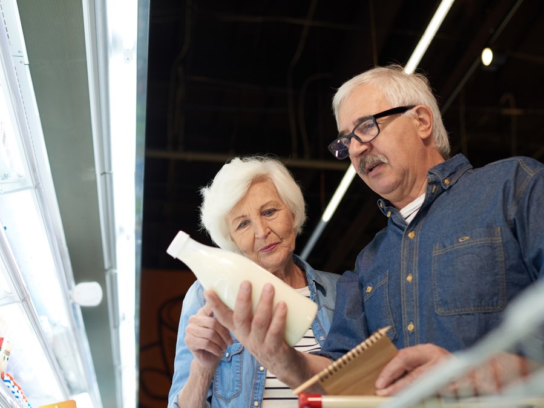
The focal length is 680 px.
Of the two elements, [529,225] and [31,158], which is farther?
[31,158]

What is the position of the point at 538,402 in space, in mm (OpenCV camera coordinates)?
(353, 263, 904)

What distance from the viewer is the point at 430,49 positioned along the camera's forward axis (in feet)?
21.3

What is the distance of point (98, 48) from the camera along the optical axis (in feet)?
6.24

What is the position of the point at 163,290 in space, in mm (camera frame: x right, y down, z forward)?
(-1227, 978, 7674)

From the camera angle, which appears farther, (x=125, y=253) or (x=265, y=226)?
(x=125, y=253)

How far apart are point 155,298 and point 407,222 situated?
20.0 ft

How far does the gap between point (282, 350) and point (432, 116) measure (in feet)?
3.17

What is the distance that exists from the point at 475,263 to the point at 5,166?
1472mm

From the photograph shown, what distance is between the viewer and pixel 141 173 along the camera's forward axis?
2410 millimetres

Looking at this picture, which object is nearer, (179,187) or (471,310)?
(471,310)

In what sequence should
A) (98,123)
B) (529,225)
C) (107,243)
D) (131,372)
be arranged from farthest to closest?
(131,372) → (107,243) → (98,123) → (529,225)

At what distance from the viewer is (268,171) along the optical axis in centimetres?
254

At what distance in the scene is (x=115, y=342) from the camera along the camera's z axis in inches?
171

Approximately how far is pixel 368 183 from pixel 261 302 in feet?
2.30

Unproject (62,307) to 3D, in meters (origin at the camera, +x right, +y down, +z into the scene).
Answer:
(-0.98, 0.48, 3.18)

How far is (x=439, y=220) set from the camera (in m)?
1.73

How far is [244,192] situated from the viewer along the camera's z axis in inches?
95.7

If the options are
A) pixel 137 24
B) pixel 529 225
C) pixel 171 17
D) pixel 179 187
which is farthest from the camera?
pixel 179 187

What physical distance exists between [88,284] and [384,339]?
2.59 metres

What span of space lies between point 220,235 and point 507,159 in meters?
1.10

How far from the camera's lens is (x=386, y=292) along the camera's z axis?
5.84 feet

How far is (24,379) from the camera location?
324cm
